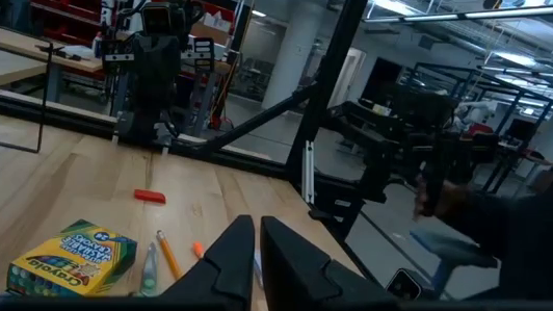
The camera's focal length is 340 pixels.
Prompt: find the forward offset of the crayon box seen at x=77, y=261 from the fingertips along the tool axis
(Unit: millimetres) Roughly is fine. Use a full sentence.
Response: Ignoring sideways offset, the crayon box is ahead of the fingertips along the tool axis by 180 millimeters.

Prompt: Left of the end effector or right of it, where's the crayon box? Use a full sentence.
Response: To line up with the crayon box, the gripper must shift left.

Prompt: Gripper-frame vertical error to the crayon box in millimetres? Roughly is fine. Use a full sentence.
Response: In the eye-in-hand camera, the up/down gap between the gripper's aim and the crayon box is 134 millimeters down.

